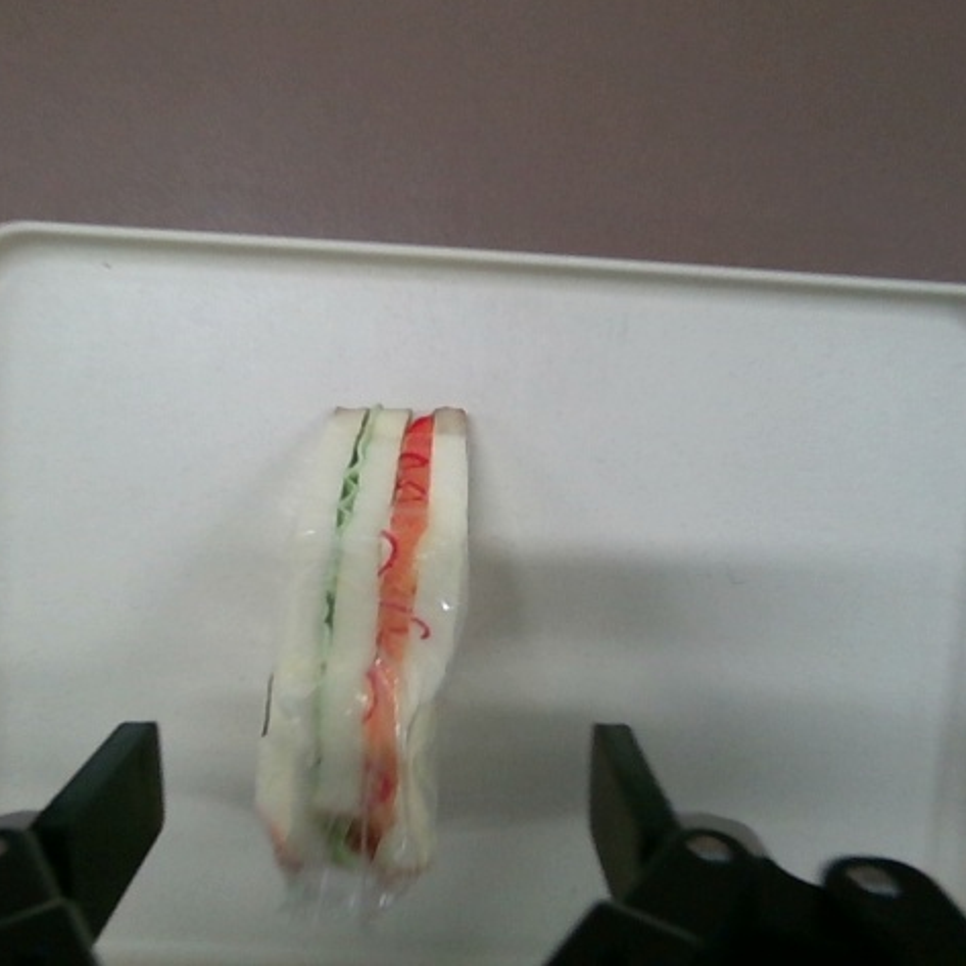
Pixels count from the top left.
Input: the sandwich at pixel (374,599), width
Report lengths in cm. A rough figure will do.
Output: 5 cm
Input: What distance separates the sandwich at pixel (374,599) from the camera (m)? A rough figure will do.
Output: 0.21 m
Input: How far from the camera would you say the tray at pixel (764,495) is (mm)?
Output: 282 mm
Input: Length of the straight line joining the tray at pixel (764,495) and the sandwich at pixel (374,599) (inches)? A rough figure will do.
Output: 6 in
